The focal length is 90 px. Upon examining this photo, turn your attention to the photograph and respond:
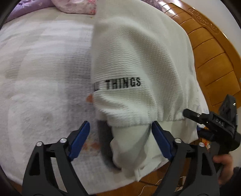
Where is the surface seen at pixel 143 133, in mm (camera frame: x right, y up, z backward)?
(28, -42, -98)

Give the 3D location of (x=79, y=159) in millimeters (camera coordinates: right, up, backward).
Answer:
(-70, -110, -126)

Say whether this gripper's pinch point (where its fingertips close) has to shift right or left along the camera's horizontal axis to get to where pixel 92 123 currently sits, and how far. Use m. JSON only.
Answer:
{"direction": "left", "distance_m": 0.050}

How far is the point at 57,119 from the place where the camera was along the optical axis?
0.136 metres

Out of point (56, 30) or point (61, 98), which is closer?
point (61, 98)

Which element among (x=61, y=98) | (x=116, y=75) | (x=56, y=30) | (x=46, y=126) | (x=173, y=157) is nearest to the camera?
(x=173, y=157)

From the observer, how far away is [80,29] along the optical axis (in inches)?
9.83

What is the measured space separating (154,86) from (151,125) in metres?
0.050

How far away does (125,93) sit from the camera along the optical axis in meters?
0.088

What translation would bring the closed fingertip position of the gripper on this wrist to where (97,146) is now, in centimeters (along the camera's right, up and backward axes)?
(-4.0, -5.5, -1.9)

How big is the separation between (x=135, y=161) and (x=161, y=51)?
14.4 centimetres

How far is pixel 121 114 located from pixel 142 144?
0.169ft

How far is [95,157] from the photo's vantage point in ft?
0.458

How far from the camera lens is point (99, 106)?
0.089m

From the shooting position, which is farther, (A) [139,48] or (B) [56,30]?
(B) [56,30]

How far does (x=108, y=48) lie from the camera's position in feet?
0.274

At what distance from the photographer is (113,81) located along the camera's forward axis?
85mm

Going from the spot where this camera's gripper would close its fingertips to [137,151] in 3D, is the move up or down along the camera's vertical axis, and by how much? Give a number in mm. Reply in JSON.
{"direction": "down", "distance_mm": 31}

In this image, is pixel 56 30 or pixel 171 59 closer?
pixel 171 59

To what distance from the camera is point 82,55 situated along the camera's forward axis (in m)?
0.209

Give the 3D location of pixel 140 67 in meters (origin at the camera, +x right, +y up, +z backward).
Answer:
(0.023, 0.032, -0.095)

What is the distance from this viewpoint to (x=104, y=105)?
8.7cm

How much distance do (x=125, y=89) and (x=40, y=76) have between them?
0.188 m

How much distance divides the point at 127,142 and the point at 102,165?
0.099 m

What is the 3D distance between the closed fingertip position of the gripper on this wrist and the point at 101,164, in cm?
9.8

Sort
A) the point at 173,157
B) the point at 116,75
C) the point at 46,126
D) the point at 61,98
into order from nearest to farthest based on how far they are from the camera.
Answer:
the point at 173,157, the point at 116,75, the point at 46,126, the point at 61,98

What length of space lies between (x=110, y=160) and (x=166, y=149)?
124 millimetres
